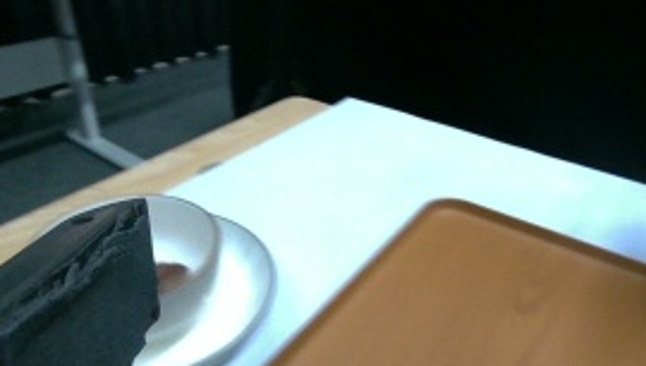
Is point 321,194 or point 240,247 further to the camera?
point 321,194

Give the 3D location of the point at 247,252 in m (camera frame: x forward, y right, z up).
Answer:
(0.411, -0.058, -0.055)

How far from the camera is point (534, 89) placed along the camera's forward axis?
1.087 metres

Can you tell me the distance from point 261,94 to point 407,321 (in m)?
1.412

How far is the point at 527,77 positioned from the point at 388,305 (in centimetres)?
86.6

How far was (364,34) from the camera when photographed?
1.466 m

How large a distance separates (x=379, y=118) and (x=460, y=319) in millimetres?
381

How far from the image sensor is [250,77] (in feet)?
5.567

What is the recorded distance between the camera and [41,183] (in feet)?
5.627

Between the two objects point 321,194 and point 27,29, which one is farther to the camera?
point 27,29

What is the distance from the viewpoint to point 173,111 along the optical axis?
87.06 inches

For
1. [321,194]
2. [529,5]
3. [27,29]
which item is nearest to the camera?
[321,194]

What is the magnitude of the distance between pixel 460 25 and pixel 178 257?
1.033 meters

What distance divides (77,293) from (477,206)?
18.40 inches

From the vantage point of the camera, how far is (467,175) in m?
0.580

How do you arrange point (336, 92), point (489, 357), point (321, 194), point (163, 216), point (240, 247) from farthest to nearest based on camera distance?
point (336, 92) → point (321, 194) → point (240, 247) → point (163, 216) → point (489, 357)

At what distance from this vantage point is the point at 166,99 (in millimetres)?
2327

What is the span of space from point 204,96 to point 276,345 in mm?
2117

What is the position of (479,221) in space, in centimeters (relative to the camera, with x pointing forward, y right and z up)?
(49.7, 15.4, -3.8)

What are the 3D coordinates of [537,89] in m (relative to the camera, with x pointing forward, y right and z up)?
(1.083, 0.458, 0.199)

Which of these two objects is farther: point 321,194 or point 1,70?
point 1,70

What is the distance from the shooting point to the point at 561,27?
1.007 metres

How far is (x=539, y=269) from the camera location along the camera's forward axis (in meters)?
0.433
